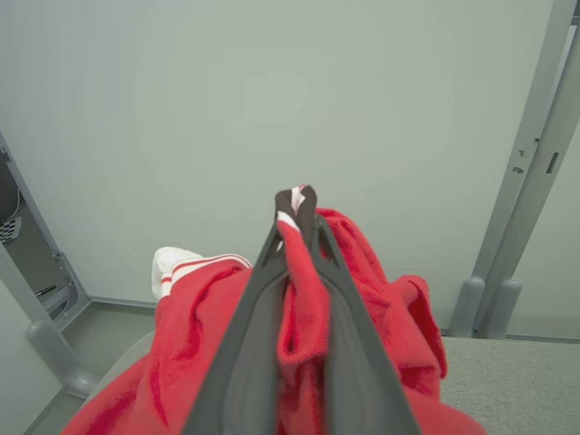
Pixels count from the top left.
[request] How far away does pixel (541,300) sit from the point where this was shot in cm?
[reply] about 56.9 centimeters
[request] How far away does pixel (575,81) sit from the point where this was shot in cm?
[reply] about 38.4 centimeters
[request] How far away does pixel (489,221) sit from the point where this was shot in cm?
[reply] about 50.6 centimeters
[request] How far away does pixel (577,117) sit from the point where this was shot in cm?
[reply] about 40.4 centimeters
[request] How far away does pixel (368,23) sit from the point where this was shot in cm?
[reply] about 38.8 centimeters
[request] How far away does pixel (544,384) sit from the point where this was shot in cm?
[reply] about 29.0 centimeters
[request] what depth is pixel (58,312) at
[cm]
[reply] about 75.6 centimeters
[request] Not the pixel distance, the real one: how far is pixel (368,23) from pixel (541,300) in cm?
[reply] about 60.2 centimeters
